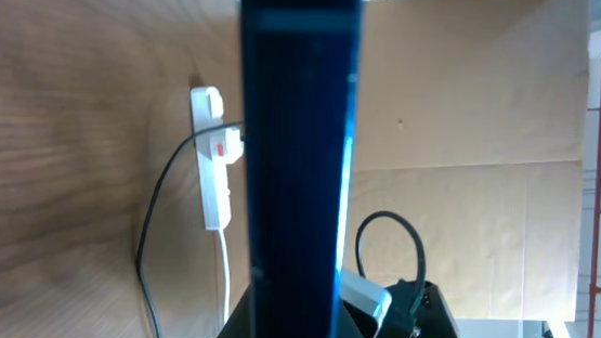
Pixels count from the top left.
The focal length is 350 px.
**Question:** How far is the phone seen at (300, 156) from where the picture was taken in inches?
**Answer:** ~1.9 inches.

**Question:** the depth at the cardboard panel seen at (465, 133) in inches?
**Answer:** ~32.5 inches.

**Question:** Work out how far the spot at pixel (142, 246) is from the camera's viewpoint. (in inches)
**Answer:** ~13.3 inches.

